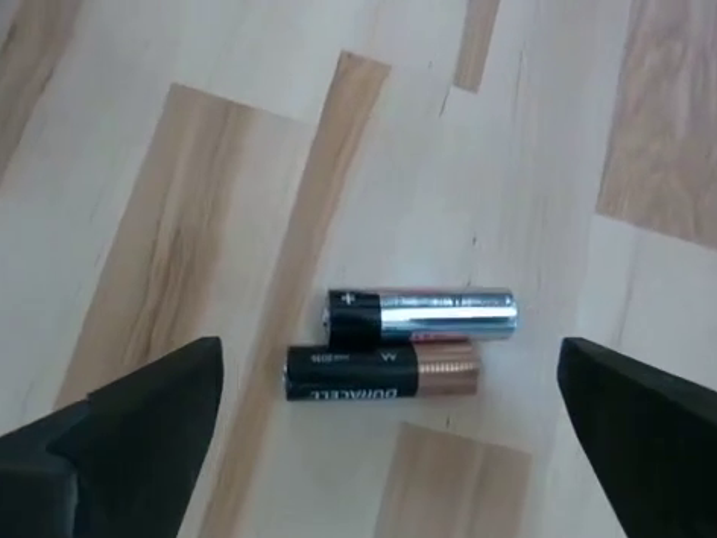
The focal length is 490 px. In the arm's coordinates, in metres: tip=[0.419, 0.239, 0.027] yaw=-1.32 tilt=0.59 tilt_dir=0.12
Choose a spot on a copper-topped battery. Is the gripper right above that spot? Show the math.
Copper-topped battery: at (433, 370)
Spot straight below the gripper: (380, 365)
Offset right in the picture: about 0.014 m
Offset up in the picture: about -0.001 m
Picture right, in the arm's axes = (cos(yaw), sin(yaw)) = (cos(-1.32), sin(-1.32)) = (0.248, -0.969)
Picture up, in the arm's axes = (-sin(yaw), cos(yaw)) = (0.969, 0.248)
Move = offset right * picture right + offset up * picture up = 0.014 * (0.248, -0.969) + (-0.001) * (0.969, 0.248) = (0.003, -0.014) m
New position = tip + move = (0.419, 0.239) + (0.003, -0.014) = (0.422, 0.225) m
Length of the move = sqrt(0.003^2 + (-0.014)^2) = 0.014 m
Lined up (within 0.02 m)? 0.014 < 0.02, so yes
